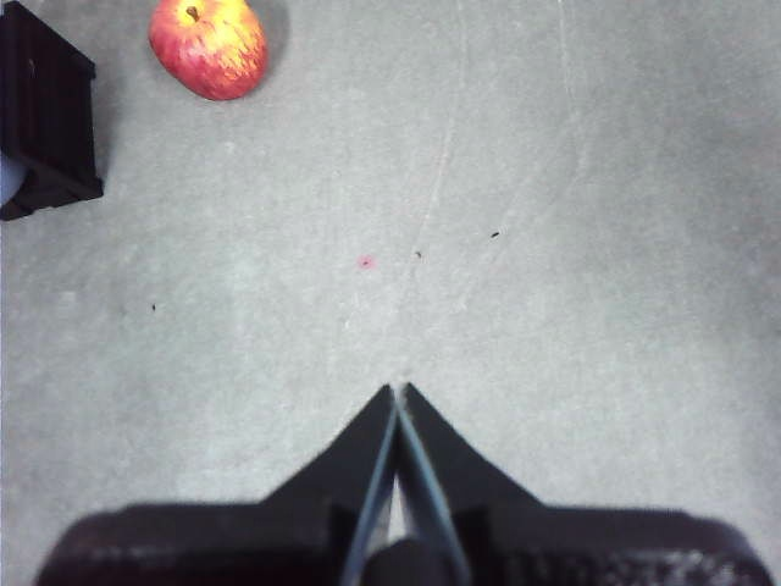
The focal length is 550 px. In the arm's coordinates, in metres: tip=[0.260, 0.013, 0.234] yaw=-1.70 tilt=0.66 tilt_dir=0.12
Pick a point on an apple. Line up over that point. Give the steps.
Apple: at (210, 45)
Where the gripper would land: (461, 425)
Error right in the picture ≈ -0.152 m
Error up in the picture ≈ 0.235 m
Picture right, in the arm's axes = (cos(yaw), sin(yaw)) = (cos(-1.70), sin(-1.70)) = (-0.129, -0.992)
Picture up, in the arm's axes = (-sin(yaw), cos(yaw)) = (0.992, -0.129)
Move = error right · picture right + error up · picture up = -0.152 · (-0.129, -0.992) + 0.235 · (0.992, -0.129) = (0.253, 0.120) m
New position = tip + move = (0.260, 0.013) + (0.253, 0.120) = (0.513, 0.133) m
Distance to move = √(0.253² + 0.120²) = 0.280 m
Lined up to begin with (within 0.02 m)? 0.280 ≥ 0.02, so no
